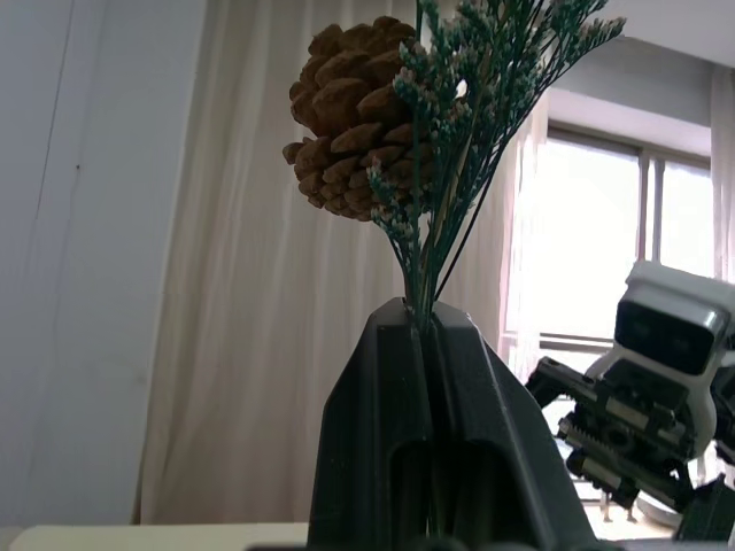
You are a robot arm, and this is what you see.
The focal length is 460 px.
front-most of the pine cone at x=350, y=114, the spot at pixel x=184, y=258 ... The pine cone at x=350, y=114.
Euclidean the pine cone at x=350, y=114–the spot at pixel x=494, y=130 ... 31 mm.
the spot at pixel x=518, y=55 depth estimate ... 81 mm.
